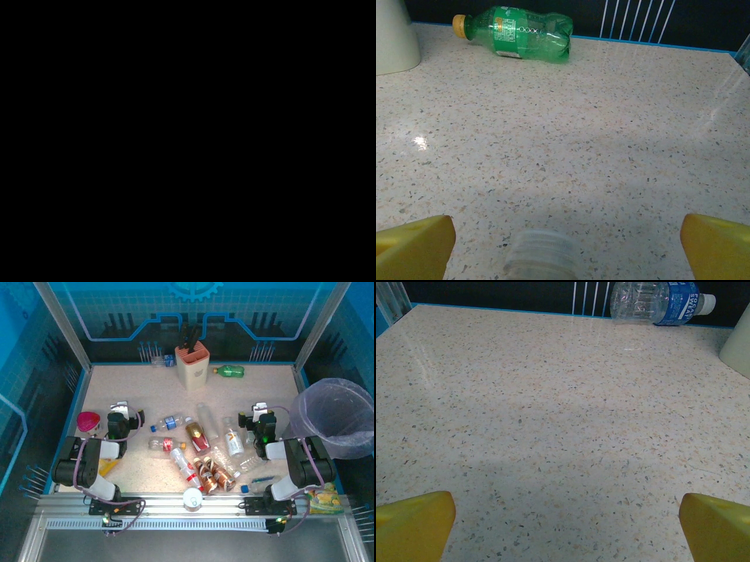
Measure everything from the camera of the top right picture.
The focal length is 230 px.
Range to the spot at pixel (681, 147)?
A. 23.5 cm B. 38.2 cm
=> A
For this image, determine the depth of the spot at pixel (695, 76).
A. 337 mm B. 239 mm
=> A
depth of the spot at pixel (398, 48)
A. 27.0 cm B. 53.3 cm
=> A
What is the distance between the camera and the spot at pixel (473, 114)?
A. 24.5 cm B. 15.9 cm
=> A
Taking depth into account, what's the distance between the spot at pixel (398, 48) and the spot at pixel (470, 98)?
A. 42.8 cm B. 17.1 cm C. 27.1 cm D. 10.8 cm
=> D
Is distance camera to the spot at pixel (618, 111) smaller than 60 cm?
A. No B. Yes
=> B
